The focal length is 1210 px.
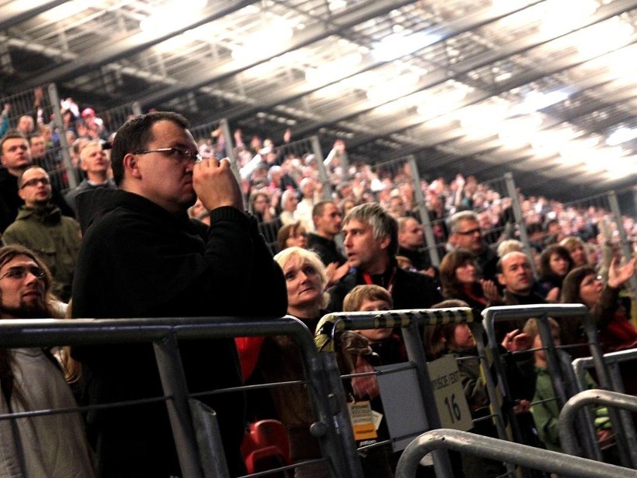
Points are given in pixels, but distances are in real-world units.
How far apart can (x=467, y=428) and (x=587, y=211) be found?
25.0 m

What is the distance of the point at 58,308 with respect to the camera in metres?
4.92

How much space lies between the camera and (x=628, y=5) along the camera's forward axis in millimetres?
21031

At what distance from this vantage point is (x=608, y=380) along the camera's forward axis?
599 centimetres

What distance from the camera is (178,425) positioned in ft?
9.51

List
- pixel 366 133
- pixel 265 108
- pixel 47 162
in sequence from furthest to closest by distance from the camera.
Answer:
pixel 366 133 → pixel 265 108 → pixel 47 162

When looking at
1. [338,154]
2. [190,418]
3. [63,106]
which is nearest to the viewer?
[190,418]

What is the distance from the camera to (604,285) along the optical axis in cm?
904

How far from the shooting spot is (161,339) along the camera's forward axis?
2.92 metres

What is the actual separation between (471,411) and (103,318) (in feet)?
7.27

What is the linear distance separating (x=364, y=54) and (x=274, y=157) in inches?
268

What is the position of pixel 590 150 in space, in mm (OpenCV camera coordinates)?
(8198, -2671, 36625)

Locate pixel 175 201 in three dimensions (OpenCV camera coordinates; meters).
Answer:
(-0.39, -0.10, 3.31)

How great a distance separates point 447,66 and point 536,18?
2733mm

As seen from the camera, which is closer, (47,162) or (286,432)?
(286,432)

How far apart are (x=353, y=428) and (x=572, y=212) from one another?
888 inches

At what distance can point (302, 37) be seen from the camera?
20.0 metres

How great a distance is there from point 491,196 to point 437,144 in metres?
11.6

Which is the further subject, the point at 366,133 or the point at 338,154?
the point at 366,133

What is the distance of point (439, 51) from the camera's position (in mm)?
23219

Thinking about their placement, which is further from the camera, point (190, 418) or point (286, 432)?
point (286, 432)

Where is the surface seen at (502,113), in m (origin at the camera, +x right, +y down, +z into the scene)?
(4.47, -3.05, 29.45)

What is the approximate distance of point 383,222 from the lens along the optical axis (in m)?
6.64
